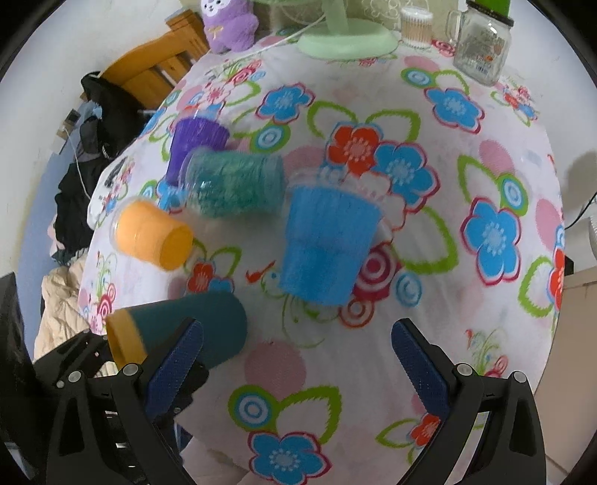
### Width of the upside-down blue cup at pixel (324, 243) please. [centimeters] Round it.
Roughly 6 cm.

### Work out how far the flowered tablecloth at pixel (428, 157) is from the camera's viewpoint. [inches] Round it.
Roughly 7 in.

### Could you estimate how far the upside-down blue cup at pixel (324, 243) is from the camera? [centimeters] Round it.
Roughly 14 cm.

